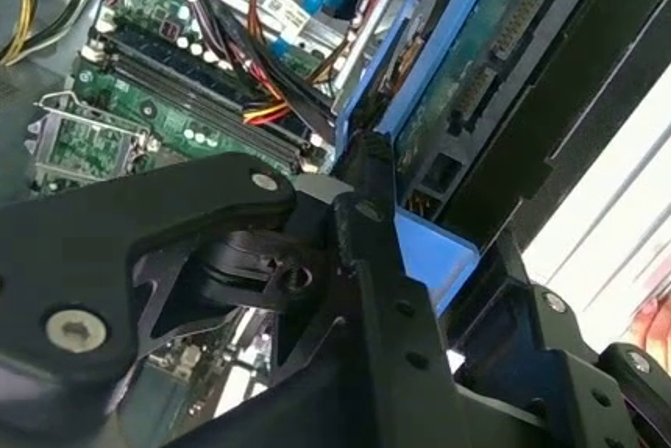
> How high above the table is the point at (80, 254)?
341 mm
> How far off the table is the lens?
405 mm
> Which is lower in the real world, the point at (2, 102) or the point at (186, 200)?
The point at (2, 102)
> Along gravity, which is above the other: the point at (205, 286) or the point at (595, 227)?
The point at (205, 286)
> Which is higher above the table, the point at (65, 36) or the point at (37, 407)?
The point at (37, 407)
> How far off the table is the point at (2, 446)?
362 mm
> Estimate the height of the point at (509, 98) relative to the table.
284 mm
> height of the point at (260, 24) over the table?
48 mm
